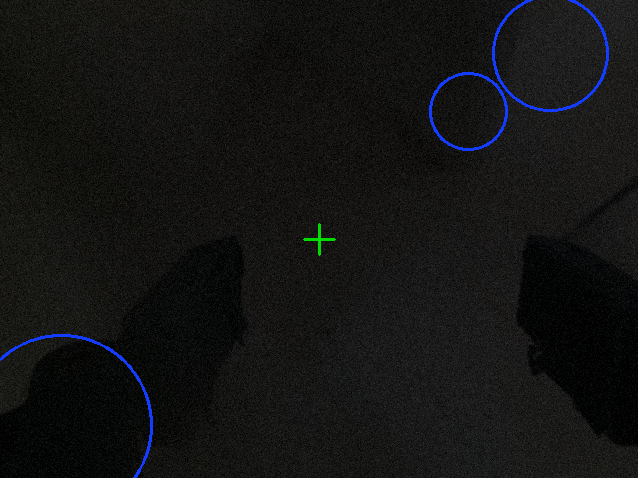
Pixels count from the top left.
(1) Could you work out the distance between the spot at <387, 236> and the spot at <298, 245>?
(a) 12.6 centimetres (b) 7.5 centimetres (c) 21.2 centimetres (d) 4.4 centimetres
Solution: d
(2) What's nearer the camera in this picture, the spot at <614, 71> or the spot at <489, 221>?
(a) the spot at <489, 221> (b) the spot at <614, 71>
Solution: a
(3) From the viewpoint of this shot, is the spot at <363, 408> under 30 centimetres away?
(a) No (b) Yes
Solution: b
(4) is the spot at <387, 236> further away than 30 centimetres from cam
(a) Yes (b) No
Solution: b
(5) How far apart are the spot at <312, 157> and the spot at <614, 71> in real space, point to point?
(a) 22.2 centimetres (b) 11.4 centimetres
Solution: a
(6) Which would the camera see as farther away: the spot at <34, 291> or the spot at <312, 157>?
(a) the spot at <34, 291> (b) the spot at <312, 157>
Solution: b
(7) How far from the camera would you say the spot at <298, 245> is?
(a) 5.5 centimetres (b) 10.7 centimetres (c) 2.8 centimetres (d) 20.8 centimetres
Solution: d
